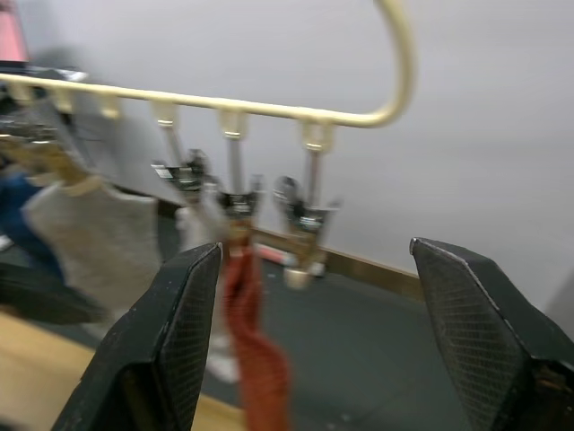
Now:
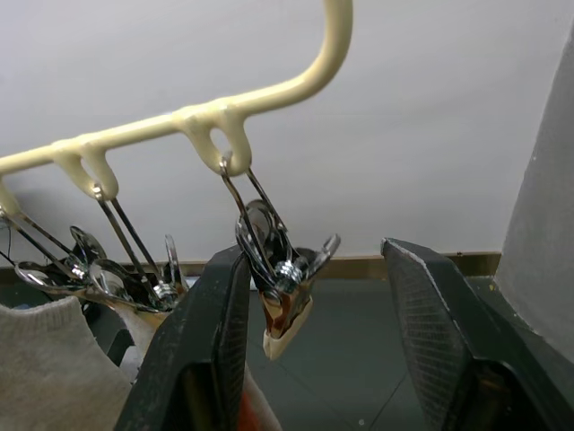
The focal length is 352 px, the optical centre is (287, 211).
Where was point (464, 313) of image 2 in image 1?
on the gripper
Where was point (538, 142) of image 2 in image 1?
out of view
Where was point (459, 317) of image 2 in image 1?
on the gripper
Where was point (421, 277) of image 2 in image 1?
on the gripper
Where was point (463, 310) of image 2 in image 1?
on the gripper
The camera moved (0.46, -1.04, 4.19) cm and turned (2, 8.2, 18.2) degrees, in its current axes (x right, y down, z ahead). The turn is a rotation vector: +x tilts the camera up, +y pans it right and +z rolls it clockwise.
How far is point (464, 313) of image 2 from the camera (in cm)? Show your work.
In image 1: it moves with the camera, so can't triangulate
Depth by eye ≈ 6.6 cm
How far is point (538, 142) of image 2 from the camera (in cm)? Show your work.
In image 1: out of view, so can't triangulate
Depth by eye ≈ 73.9 cm
